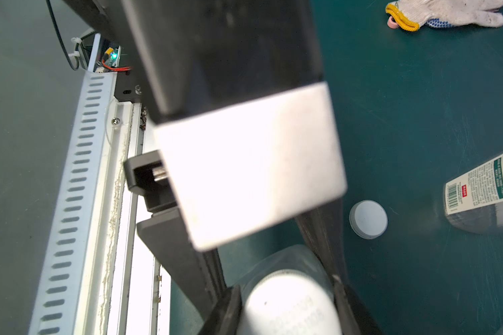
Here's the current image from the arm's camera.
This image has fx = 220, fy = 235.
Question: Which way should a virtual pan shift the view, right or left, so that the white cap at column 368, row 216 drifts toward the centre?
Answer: Right.

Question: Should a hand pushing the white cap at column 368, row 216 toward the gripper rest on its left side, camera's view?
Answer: No.

